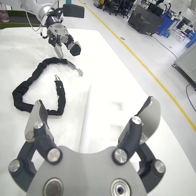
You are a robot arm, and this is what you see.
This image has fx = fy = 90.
The distance between the camera and the key at pixel (79,72) comes out to 0.38 metres.
Checking the spot at (118,187) against the spot at (104,34), the one with less depth is the spot at (118,187).
Of the spot at (8,179) and the spot at (94,22), the one with the larger depth is the spot at (94,22).
The distance of the spot at (128,41) from the key at pixel (79,72) is about 2.55 metres.
The picture puts the spot at (128,41) at a depth of 2.32 metres.
The z-distance from the camera to the spot at (175,17) is 3.94 metres.
The distance separating the spot at (175,17) and the spot at (118,187) is roughly 6.67 metres.
